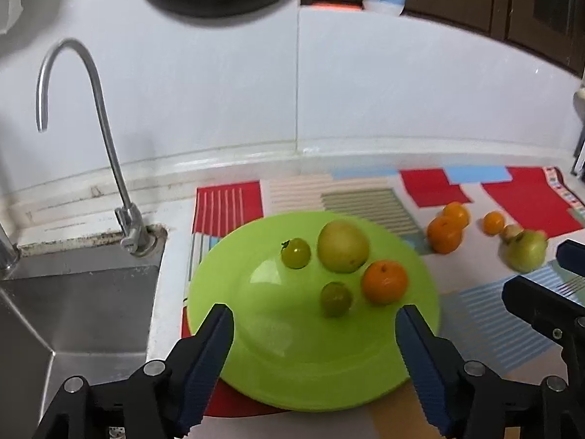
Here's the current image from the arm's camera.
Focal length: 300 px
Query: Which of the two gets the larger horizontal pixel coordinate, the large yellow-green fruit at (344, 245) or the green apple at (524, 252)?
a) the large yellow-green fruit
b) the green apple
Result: b
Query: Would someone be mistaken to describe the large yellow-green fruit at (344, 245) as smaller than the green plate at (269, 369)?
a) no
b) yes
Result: a
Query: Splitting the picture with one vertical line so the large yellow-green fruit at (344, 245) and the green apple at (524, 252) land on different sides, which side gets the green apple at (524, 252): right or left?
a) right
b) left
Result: a
